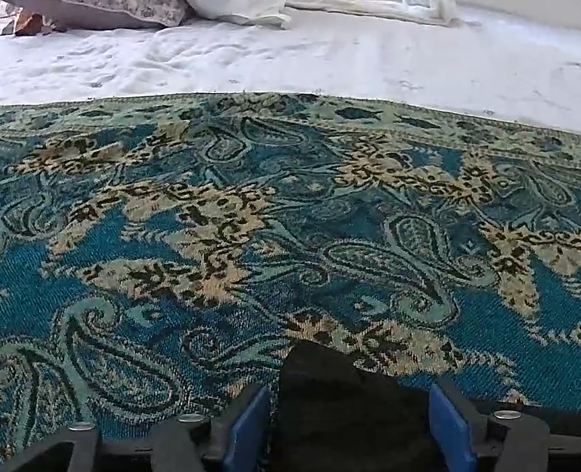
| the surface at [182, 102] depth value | 417 millimeters |
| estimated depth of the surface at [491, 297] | 215 millimeters |
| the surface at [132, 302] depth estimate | 208 millimeters |
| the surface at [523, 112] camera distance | 461 millimeters |
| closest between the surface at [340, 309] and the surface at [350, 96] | The surface at [340, 309] |
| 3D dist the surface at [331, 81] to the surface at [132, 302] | 372 millimeters |
